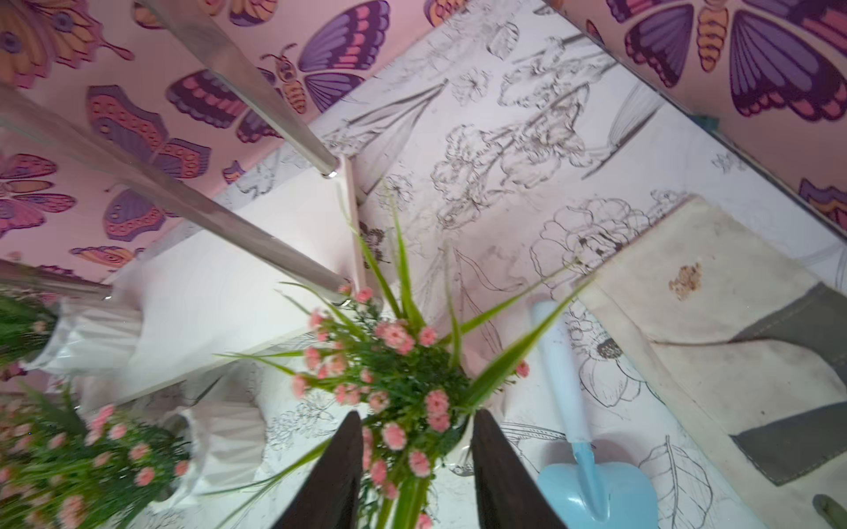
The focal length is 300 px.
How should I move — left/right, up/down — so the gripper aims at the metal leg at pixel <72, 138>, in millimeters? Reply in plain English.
150 millimeters to the left and 74 millimeters up, roughly.
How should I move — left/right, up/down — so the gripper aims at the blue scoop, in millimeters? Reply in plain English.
122 millimeters to the right and 136 millimeters down, roughly.
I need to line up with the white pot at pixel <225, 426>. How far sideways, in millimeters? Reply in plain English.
From here, 210 millimeters to the left.
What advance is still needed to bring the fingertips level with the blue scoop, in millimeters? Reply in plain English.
About 53 millimeters along the axis.
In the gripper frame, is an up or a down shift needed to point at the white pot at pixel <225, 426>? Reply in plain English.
In the gripper's own frame, pointing straight at the white pot at pixel <225, 426> requires the gripper to move down.
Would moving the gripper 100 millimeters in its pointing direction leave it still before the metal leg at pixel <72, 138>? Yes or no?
No
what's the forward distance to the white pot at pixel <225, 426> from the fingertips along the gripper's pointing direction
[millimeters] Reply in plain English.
About 151 millimeters along the axis.
